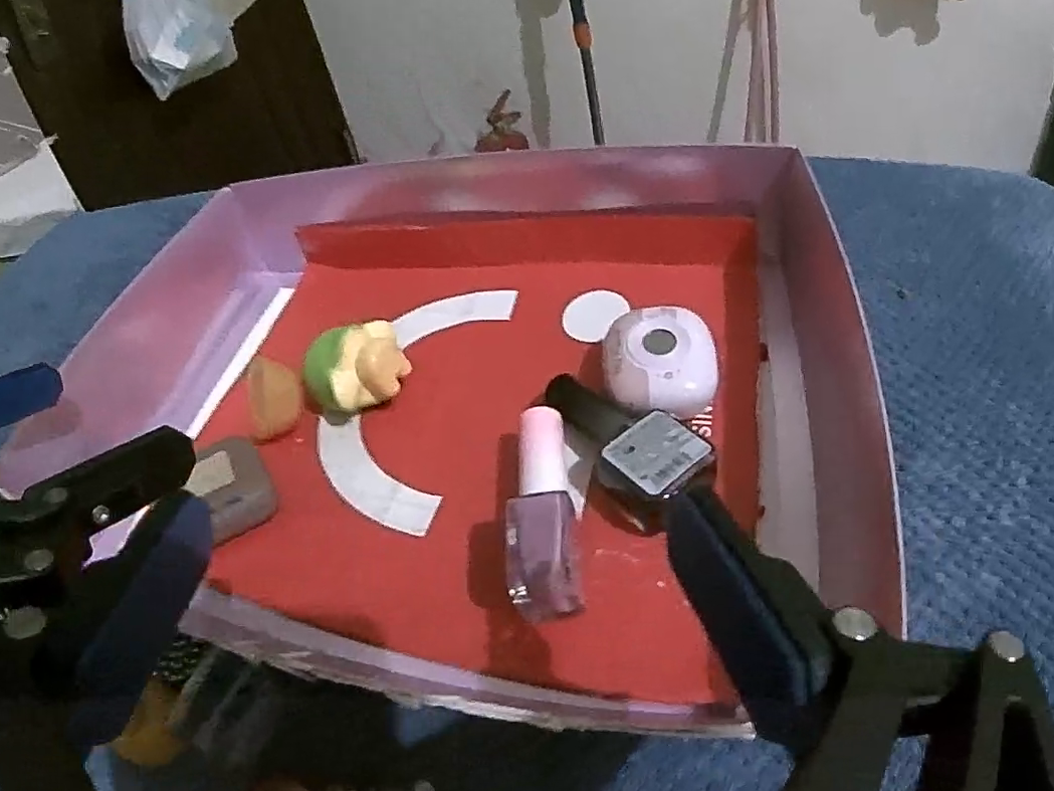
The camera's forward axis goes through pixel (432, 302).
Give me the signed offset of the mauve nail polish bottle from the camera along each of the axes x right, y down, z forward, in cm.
(3.1, 6.0, 17.9)
